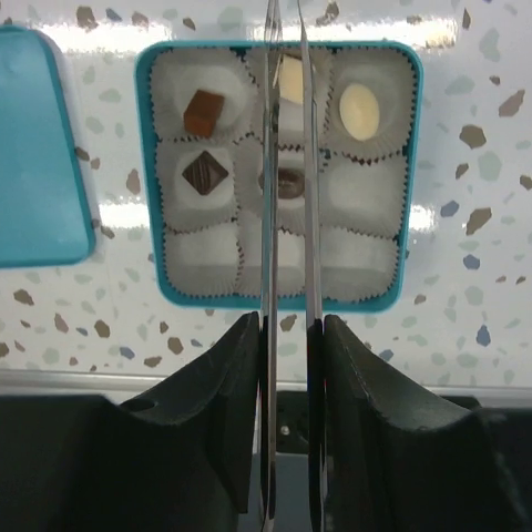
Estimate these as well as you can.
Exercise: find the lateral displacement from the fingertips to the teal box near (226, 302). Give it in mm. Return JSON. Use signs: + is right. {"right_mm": -54}
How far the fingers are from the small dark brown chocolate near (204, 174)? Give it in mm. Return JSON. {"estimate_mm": 221}
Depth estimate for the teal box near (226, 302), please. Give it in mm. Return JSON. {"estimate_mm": 348}
